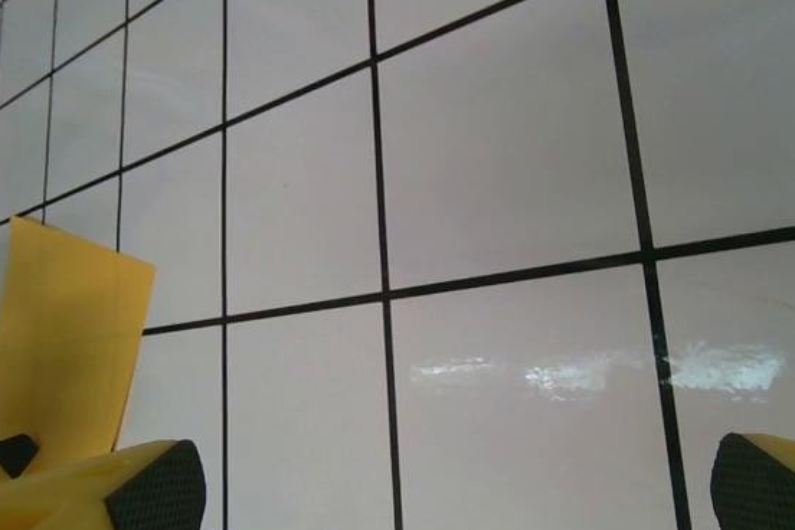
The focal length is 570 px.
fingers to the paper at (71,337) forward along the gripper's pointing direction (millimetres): 225
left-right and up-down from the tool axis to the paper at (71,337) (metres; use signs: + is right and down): -0.237, 0.130
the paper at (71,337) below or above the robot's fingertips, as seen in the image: above
